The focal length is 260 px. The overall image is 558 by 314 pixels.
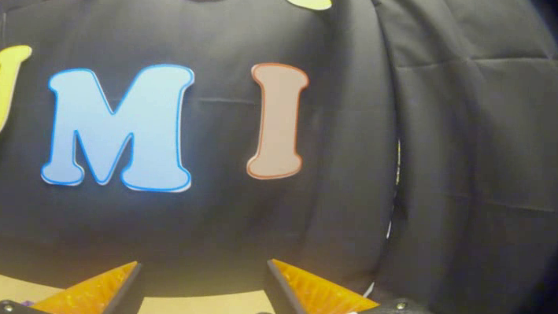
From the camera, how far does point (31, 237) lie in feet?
1.205

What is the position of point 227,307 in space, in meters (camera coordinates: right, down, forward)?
(-0.103, 0.443, 0.543)

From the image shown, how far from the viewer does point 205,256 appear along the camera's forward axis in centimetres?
57.7

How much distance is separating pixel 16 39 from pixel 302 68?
84.3 cm

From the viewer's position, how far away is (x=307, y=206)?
0.705 m

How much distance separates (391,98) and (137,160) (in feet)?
2.502

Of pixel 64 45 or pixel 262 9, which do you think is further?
pixel 262 9

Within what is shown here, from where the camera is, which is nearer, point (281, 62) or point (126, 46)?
point (126, 46)

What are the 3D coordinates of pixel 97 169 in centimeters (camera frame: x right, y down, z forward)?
(-38.4, 3.3, 44.0)

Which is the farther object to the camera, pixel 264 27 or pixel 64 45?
pixel 264 27

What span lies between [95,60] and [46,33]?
0.216m

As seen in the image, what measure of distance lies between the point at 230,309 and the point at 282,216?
0.317 metres

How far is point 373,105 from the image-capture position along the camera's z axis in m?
0.740

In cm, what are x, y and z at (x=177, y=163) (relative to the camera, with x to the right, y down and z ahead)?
(-21.7, 1.6, 51.2)

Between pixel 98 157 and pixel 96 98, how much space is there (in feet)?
0.502

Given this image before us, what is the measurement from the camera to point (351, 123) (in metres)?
0.726

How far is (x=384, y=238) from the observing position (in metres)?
0.770

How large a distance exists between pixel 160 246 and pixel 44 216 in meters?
0.307

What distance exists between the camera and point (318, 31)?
712 mm

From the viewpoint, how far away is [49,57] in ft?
1.274

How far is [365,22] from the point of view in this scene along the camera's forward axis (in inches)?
29.93
